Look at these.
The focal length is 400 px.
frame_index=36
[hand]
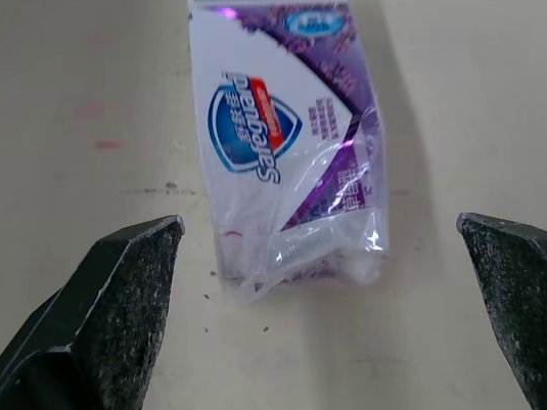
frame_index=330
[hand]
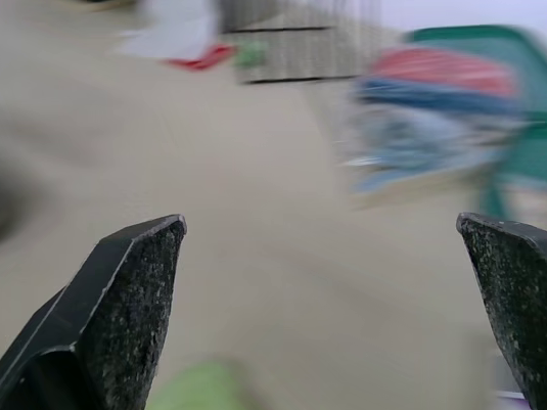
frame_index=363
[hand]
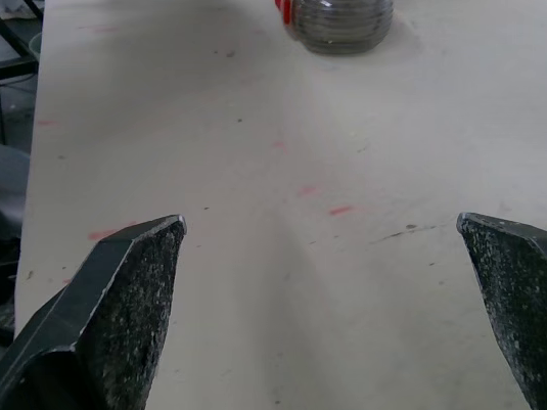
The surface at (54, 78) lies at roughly 26 cm from the camera.
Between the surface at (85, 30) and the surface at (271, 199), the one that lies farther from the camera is the surface at (85, 30).
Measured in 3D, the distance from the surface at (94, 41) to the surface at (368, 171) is 23 cm.
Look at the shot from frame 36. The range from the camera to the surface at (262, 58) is 14 cm.
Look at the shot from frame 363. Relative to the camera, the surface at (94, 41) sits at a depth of 29 cm.
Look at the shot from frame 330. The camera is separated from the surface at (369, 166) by 37 cm.
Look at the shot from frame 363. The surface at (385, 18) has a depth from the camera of 27 cm.
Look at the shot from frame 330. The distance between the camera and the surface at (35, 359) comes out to 5 cm.
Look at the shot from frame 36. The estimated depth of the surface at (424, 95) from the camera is 18 cm.
